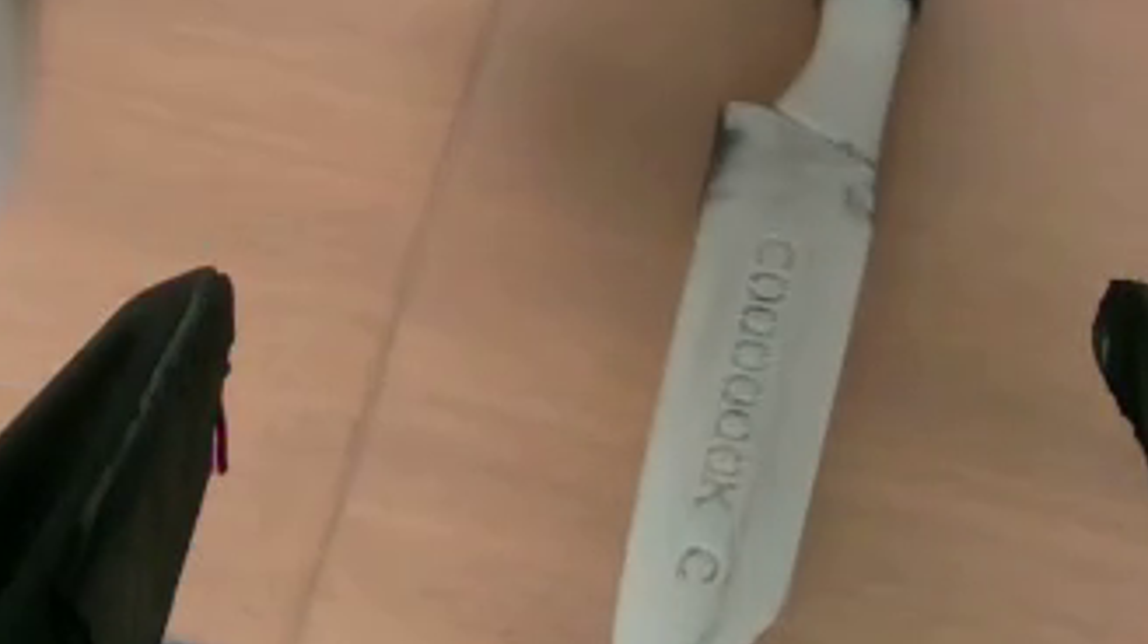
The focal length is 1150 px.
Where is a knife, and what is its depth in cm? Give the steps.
Pixel: (789, 376)
Edge pixels: (702, 220), (865, 258)
Span in the image = √((865 - 702)² + (258 - 220)²) = 167 px
True span ≈ 4.3 cm
Depth = focal length × true span / span in the image = 1150 × 4.3 / 167 = 29.6 cm
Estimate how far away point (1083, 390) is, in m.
0.296
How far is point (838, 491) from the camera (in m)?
0.296
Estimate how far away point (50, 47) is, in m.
0.350
